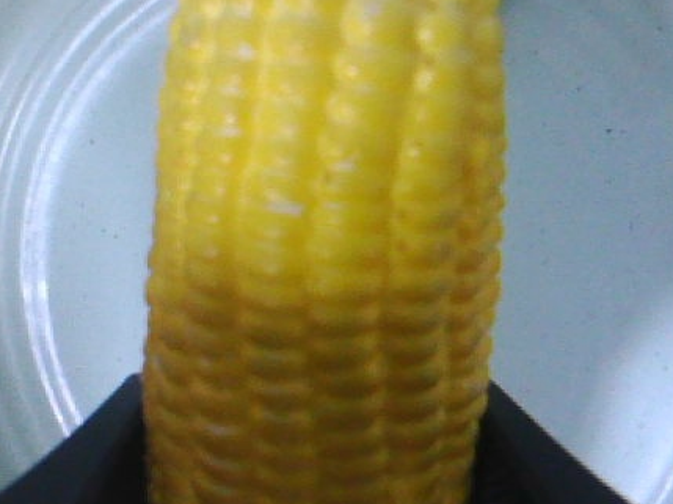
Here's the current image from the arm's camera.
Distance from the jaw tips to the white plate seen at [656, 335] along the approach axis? 2.3 centimetres
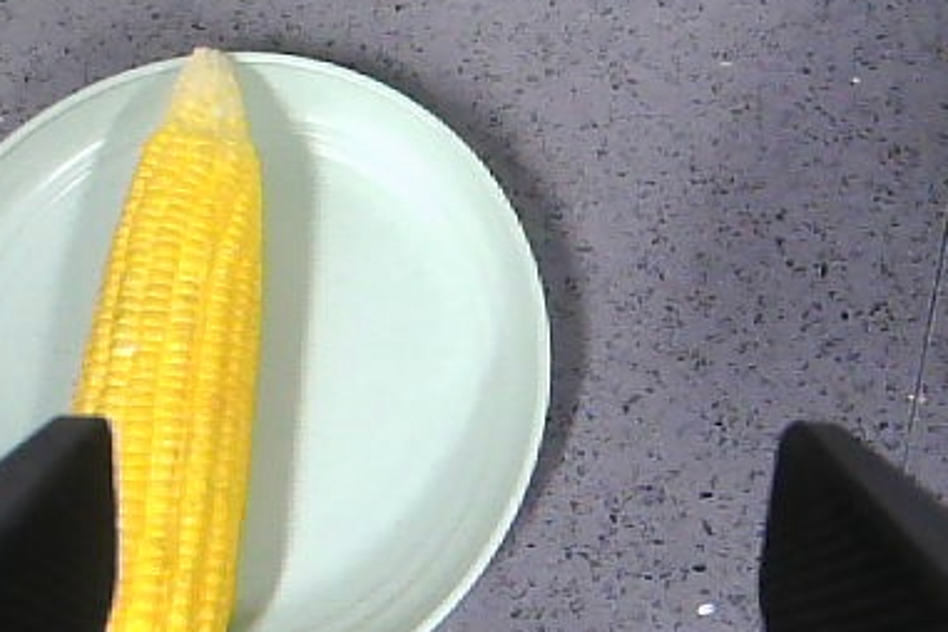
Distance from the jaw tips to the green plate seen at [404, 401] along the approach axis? 21.3 centimetres
